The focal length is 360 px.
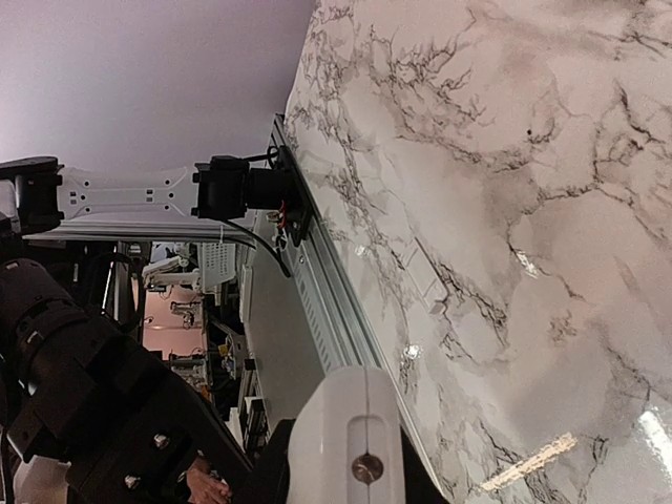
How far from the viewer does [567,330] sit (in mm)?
140

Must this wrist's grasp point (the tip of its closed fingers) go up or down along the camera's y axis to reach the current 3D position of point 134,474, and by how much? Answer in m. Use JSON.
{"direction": "down", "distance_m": 0.032}

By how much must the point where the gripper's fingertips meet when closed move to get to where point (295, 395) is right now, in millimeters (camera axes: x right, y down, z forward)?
(-51, 171, 427)

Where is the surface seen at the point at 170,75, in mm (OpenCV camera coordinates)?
(-279, -309, 551)

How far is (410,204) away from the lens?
266 millimetres

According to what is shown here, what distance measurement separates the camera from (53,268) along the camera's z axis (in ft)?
2.576

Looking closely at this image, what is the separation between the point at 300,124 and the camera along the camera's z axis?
527 mm

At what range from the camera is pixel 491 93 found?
0.185 meters

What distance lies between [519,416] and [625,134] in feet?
0.484

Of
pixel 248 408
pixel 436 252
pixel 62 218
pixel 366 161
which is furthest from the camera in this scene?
pixel 248 408

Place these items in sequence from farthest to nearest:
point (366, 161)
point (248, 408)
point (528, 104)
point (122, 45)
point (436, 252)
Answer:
point (248, 408) > point (122, 45) > point (366, 161) > point (436, 252) > point (528, 104)

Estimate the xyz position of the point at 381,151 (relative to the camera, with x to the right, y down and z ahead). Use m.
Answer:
(0.047, -0.085, 0.304)

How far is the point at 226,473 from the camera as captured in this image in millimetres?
112

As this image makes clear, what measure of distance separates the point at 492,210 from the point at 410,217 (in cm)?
8.3

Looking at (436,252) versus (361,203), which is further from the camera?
(361,203)

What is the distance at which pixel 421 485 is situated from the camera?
61 millimetres

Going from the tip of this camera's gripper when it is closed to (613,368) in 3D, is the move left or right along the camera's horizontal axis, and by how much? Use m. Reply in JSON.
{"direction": "right", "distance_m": 0.119}

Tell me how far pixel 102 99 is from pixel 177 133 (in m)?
0.167

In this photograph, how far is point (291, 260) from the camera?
1.758 feet

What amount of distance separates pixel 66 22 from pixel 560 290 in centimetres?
73.8

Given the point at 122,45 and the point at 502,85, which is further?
the point at 122,45

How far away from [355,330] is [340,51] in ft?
1.043

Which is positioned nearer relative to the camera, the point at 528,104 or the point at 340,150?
the point at 528,104

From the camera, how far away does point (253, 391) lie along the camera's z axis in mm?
847

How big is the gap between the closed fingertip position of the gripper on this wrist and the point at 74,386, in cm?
9.1

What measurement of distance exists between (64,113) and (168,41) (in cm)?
24.8

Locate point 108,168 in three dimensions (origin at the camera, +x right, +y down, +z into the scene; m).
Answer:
(-0.450, -0.166, 0.638)
